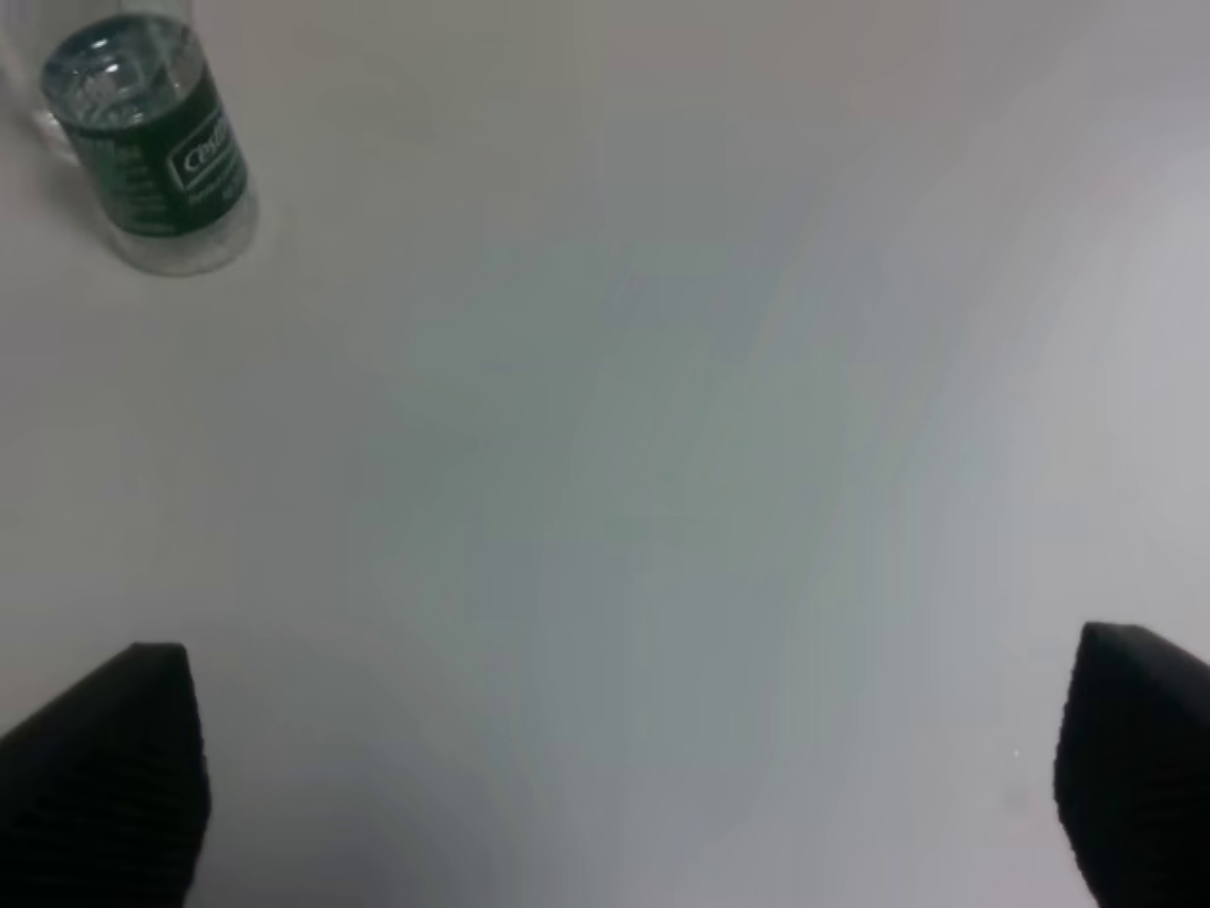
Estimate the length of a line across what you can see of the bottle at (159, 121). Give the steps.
True span ≈ 5.2 cm
Endpoints: (76, 153), (220, 99)
Apparent span = √((220 - 76)² + (153 - 99)²) = 154 px
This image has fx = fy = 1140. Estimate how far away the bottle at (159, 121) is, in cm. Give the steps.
Depth = focal length × true span / apparent span = 1140 × 5.2 / 154 = 38.5 cm
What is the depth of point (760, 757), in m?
0.346
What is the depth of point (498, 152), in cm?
49.7
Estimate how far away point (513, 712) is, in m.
0.354
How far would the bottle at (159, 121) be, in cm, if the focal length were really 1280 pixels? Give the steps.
Depth = focal length × true span / apparent span = 1280 × 5.2 / 154 = 43.2 cm
